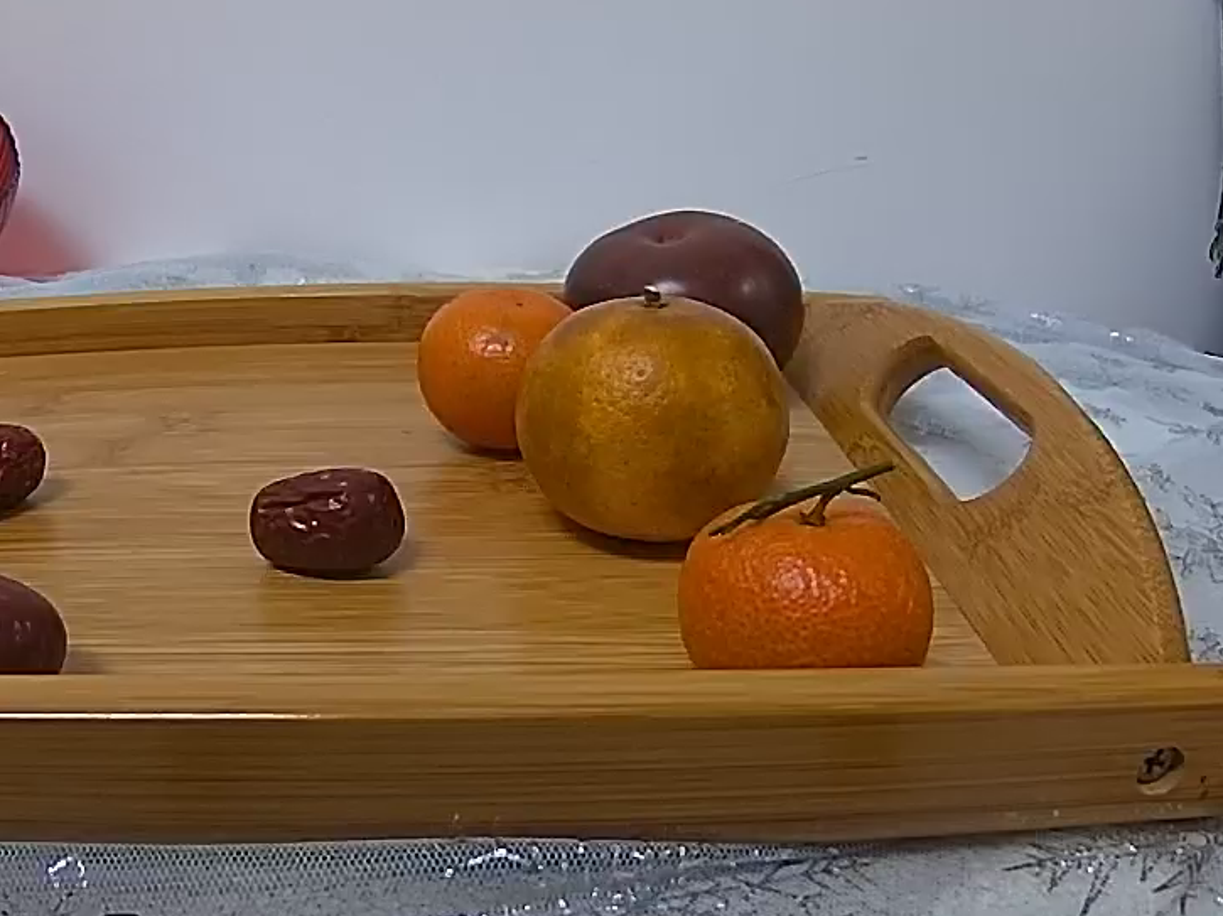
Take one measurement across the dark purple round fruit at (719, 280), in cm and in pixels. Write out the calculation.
True size: about 5.7 cm
Opposite edges: (591, 244), (802, 304)
Size in the image = sqrt((802 - 591)^2 + (304 - 244)^2) = 219 px
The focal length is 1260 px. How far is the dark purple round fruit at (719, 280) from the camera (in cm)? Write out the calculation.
Distance = focal length * true size / size in the image = 1260 * 5.7 / 219 = 32.8 cm
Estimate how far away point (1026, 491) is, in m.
0.229
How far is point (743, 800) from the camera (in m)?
0.166
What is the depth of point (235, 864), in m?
0.162
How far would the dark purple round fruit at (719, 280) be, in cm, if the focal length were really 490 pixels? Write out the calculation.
Distance = focal length * true size / size in the image = 490 * 5.7 / 219 = 12.8 cm
